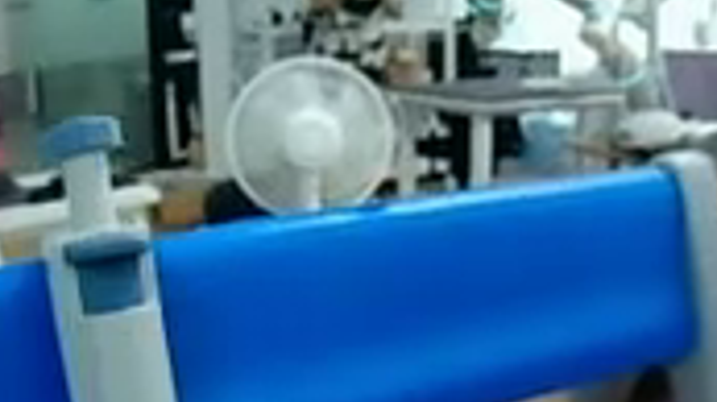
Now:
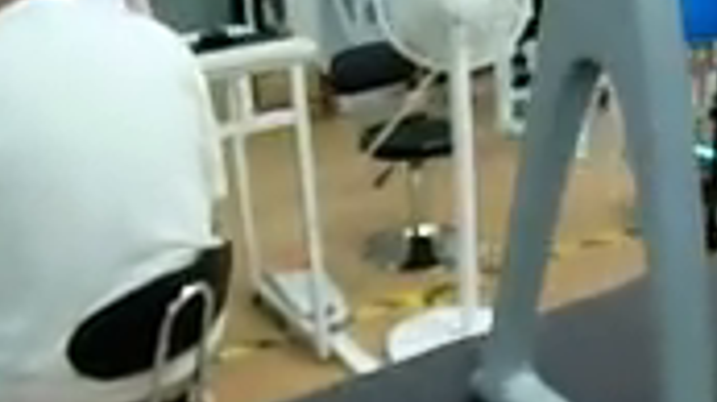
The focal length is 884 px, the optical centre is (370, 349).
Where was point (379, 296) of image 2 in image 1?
out of view
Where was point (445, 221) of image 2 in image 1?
hidden
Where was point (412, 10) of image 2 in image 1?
[263, 154]
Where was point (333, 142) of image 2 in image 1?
hidden
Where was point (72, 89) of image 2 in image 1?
out of view
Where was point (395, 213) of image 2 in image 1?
hidden
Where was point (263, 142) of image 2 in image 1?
hidden
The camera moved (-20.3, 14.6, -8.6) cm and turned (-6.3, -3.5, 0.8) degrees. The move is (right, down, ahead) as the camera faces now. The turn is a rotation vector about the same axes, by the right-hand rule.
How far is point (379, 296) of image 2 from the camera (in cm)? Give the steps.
Match in image 1: out of view, so can't triangulate
Depth ≈ 239.9 cm
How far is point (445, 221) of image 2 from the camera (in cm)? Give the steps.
Match in image 1: hidden, so can't triangulate
Depth ≈ 289.7 cm
